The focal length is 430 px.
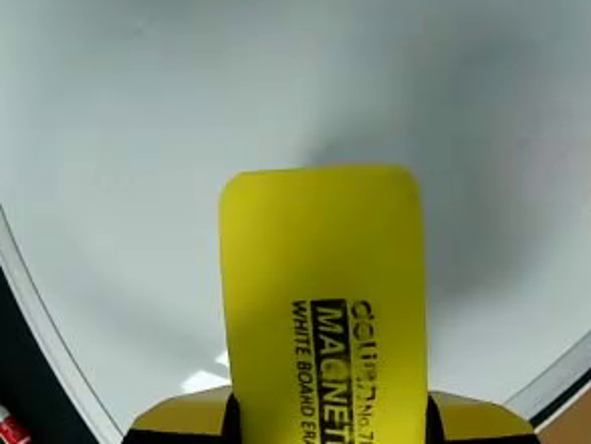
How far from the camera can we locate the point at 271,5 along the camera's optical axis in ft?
0.632

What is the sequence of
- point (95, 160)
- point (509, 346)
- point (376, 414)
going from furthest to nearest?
point (95, 160) > point (509, 346) > point (376, 414)

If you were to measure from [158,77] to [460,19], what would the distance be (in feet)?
0.504

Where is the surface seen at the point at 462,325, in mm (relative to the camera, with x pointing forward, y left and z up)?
(176, -74, -47)

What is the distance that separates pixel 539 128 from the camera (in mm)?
176

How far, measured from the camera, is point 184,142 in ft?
0.633

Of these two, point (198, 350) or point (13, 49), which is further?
point (13, 49)

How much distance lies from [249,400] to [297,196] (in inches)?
1.86

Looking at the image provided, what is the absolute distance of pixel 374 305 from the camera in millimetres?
89

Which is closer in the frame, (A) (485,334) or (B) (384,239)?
(B) (384,239)

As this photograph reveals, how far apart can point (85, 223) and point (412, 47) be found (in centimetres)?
18.2

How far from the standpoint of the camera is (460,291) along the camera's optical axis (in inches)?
6.97

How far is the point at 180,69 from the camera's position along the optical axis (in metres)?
0.195

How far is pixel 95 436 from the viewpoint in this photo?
19.4cm

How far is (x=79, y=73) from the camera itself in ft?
0.663

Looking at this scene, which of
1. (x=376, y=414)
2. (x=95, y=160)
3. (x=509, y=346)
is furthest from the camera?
(x=95, y=160)

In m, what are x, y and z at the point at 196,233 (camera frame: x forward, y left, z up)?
(0.190, 0.045, -0.005)

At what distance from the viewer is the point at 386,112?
0.184m

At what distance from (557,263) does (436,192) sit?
2.74 inches

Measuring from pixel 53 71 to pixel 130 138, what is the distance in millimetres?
73

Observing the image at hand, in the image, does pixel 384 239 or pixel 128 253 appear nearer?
pixel 384 239

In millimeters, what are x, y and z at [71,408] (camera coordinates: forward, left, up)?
(197, 126, -103)

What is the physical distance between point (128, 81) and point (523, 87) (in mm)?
198
